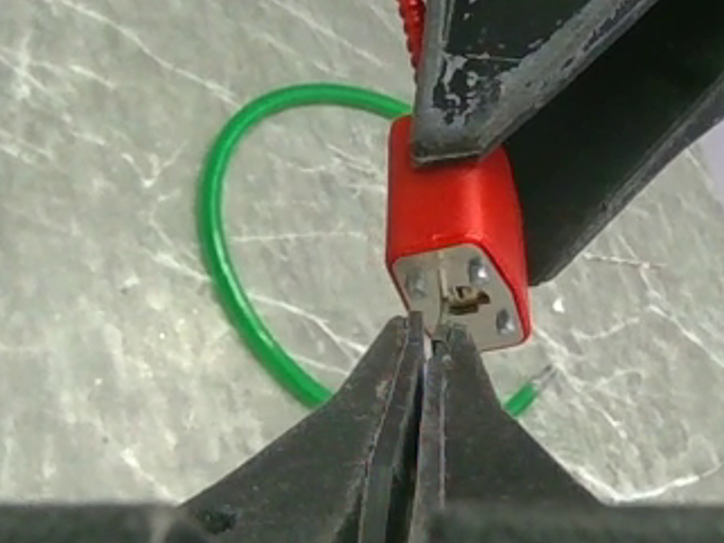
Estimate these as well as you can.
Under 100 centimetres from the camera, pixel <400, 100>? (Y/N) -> Y
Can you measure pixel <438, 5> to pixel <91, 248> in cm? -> 41.1 centimetres
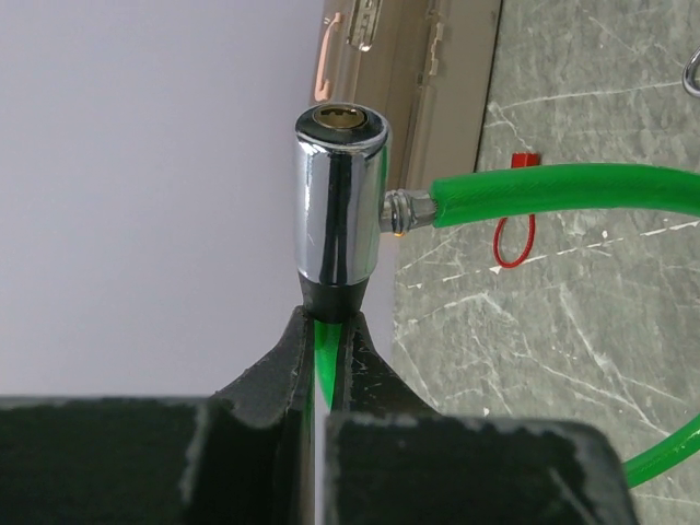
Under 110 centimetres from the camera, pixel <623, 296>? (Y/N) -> Y
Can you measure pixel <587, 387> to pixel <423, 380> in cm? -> 30.9 centimetres
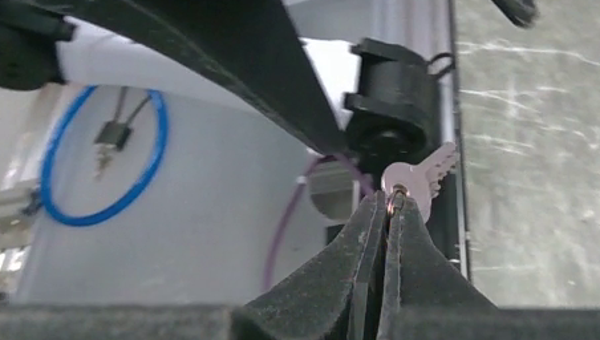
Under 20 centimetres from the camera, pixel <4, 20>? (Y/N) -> N
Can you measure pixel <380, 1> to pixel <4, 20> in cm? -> 40.6 centimetres
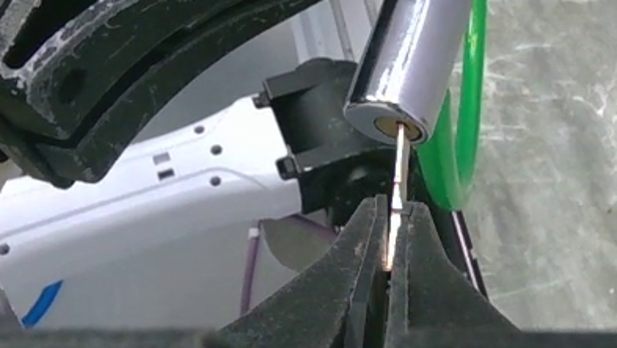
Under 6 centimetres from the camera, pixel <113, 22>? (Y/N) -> N
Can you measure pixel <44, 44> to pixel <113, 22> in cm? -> 1.5 centimetres
